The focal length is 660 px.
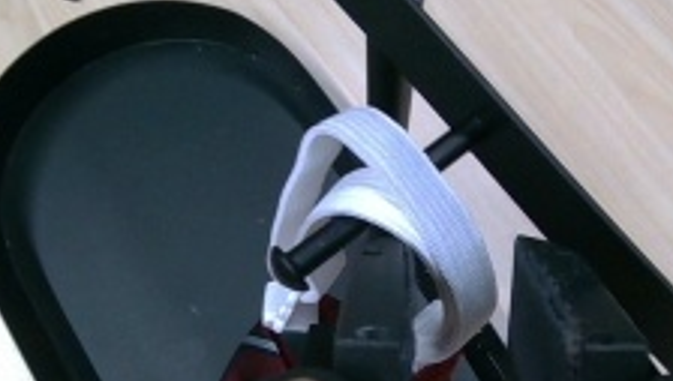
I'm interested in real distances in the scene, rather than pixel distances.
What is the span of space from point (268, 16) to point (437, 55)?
0.248m

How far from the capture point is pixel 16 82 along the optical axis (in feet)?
1.006

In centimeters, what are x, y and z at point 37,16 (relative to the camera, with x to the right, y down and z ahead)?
(-14.7, -8.6, 34.5)

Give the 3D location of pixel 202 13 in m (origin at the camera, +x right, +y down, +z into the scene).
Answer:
(-0.060, -0.080, 0.310)

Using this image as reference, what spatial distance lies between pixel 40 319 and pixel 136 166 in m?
0.078

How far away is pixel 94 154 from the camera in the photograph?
12.33 inches

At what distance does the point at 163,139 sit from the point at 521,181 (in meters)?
0.247

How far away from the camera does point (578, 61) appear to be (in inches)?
12.76

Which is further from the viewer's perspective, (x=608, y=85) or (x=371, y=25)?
(x=608, y=85)

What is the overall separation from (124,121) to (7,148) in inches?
2.09

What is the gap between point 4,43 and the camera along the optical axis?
1.115ft

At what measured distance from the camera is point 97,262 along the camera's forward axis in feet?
0.967

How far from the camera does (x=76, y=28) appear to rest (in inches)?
12.19

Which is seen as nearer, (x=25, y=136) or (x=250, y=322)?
(x=250, y=322)

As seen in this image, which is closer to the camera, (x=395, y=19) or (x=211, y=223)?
(x=395, y=19)

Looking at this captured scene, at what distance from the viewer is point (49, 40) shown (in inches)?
12.05

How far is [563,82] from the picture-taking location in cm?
32.0

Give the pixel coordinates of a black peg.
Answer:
[322, 241]
